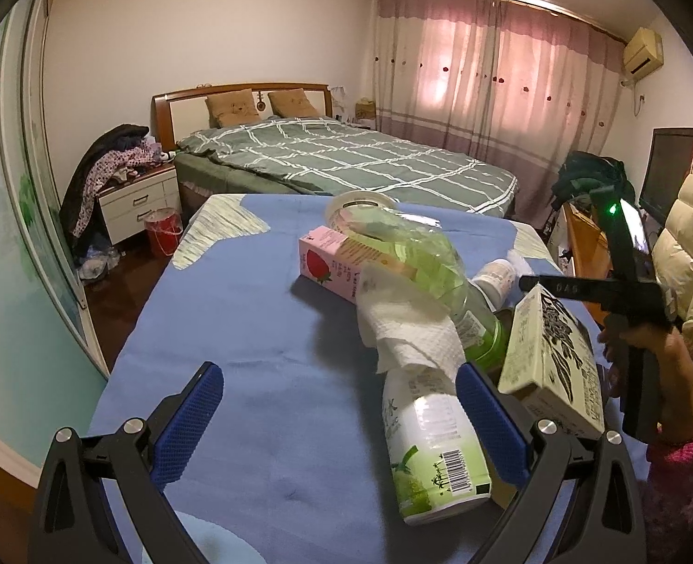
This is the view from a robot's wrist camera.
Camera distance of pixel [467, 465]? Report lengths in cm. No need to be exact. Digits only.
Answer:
12
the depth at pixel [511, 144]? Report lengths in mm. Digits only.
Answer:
2425
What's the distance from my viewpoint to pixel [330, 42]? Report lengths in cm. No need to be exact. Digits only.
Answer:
241
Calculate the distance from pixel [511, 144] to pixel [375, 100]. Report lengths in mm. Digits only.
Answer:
1791
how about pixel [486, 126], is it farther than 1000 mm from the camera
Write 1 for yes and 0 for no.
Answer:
1
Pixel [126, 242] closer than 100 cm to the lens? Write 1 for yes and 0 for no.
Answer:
0
